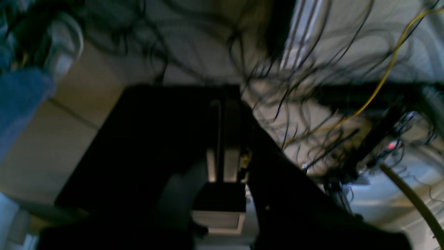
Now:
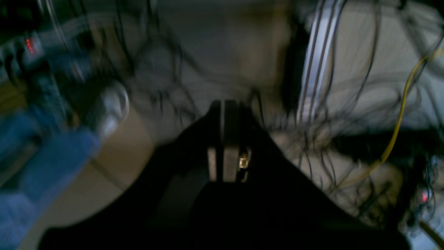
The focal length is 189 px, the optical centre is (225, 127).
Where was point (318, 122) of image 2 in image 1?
[302, 71]
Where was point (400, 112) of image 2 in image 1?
[389, 65]
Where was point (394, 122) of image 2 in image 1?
[380, 74]
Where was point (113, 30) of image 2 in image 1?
out of view
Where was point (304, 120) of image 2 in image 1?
[287, 67]
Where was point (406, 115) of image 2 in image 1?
[393, 67]
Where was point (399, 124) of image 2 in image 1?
[383, 78]
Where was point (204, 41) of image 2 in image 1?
out of view
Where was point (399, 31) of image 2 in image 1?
out of view
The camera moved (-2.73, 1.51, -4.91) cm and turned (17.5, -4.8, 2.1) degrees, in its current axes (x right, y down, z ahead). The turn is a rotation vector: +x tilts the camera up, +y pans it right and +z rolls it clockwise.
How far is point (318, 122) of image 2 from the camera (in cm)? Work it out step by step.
In image 1: (302, 71)
Lens distortion: small
Without the rotation = (302, 71) rotated by (-17.5, 4.8, -2.1) degrees = (316, 126)
Shift in y = 126 - 122 = 4 px, too small to triangulate
Estimated depth: about 66.3 cm
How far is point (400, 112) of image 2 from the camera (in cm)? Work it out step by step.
In image 1: (389, 65)
Lens distortion: small
Without the rotation = (389, 65) rotated by (-17.5, 4.8, -2.1) degrees = (407, 116)
Shift in x = 407 - 400 = 7 px, too small to triangulate
Estimated depth: about 60.4 cm
